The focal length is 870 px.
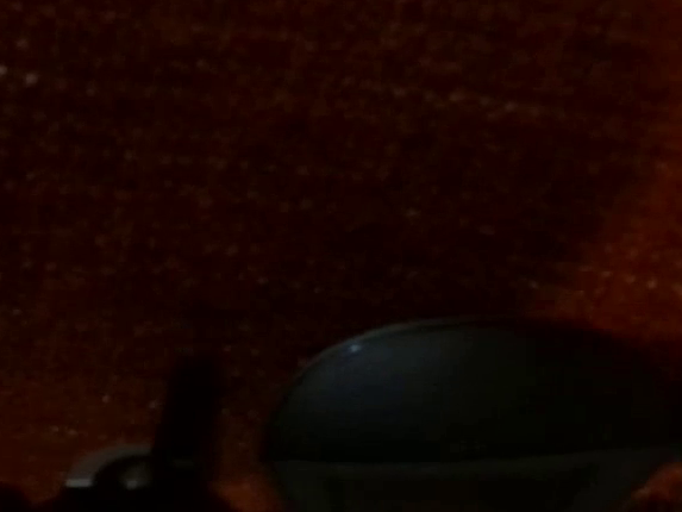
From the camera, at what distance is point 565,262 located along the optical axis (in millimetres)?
147

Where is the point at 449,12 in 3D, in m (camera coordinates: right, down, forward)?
(0.016, -0.037, 0.136)

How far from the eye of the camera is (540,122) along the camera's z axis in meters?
0.140

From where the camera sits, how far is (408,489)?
14.5 centimetres

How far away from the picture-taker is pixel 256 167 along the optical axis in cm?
14.0

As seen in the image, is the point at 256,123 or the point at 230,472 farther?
the point at 230,472

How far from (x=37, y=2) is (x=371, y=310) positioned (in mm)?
72

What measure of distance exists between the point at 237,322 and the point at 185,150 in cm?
3.2

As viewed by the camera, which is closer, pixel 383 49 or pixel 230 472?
pixel 383 49

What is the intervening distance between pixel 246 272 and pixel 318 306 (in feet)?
0.045

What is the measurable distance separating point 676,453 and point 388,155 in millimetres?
70

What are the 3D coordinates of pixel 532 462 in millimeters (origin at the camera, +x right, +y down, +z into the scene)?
(31, 34, 144)

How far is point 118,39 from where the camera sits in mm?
133

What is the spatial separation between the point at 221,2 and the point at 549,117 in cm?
5.4

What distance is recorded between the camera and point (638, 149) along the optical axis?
14.3cm

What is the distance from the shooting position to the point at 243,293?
0.148 m

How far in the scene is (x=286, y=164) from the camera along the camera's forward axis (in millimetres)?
140

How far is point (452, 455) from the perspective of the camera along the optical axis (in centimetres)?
14.3

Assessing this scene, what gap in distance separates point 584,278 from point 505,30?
0.043m

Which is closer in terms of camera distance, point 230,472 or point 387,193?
point 387,193

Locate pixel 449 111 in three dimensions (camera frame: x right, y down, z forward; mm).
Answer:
(17, -23, 139)
